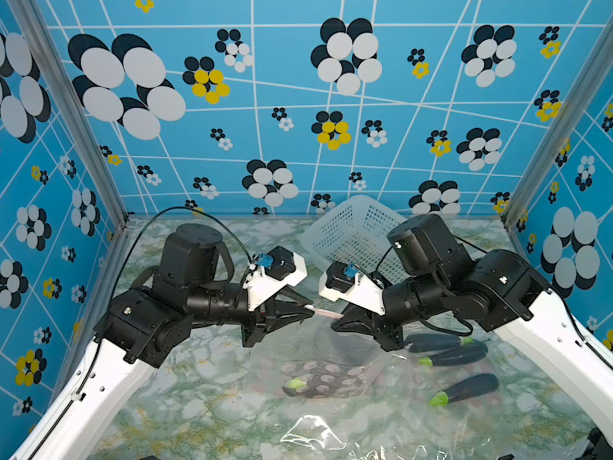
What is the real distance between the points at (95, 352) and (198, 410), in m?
0.500
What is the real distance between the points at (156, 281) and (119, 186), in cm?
80.3
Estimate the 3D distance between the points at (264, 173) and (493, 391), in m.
0.786
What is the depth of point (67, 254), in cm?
100.1
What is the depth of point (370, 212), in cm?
114.4
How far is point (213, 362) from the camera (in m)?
0.939
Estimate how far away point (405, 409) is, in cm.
86.1
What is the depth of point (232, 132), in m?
1.062
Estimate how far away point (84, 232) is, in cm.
107.0
